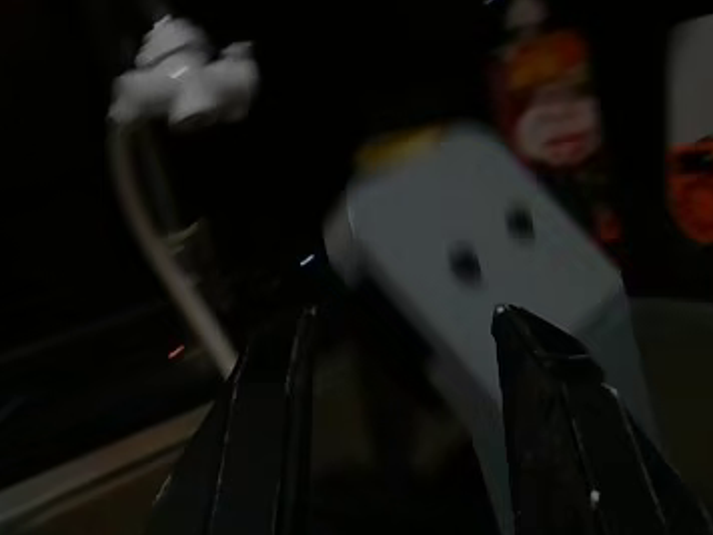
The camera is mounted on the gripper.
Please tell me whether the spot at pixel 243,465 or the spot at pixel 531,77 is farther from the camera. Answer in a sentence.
It's the spot at pixel 531,77.
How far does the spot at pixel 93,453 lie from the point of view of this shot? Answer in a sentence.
The camera is 0.563 meters from the spot at pixel 93,453.
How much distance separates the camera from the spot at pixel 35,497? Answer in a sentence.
I'd say 0.530 meters.
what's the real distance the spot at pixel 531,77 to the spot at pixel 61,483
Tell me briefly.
Approximately 0.513 meters.
